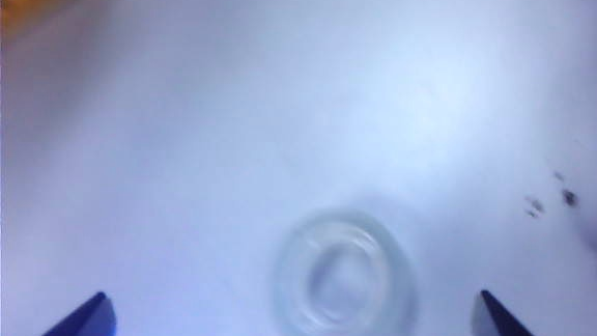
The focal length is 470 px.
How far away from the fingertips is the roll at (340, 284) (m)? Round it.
0.08
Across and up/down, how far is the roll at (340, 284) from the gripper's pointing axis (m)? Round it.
0.01 to the right and 0.06 down
